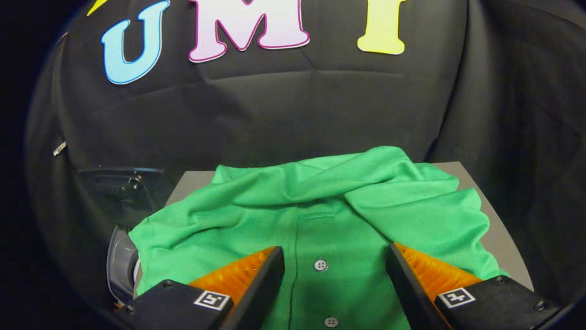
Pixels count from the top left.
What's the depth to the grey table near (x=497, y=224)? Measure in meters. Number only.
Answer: 0.129
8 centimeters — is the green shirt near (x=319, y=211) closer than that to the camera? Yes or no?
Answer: No
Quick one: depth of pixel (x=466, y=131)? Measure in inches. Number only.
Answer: 21.7
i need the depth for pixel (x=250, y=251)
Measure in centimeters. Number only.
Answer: 14.0
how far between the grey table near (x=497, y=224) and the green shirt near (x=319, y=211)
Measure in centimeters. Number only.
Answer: 18.1
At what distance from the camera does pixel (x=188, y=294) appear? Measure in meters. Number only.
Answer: 0.071
